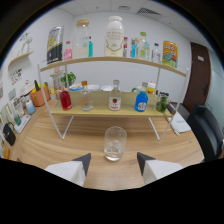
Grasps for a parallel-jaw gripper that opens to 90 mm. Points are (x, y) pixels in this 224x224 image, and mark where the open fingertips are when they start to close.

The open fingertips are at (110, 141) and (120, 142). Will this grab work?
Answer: No

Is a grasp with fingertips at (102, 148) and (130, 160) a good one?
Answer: No

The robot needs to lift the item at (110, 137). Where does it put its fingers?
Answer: [[102, 138], [129, 141]]

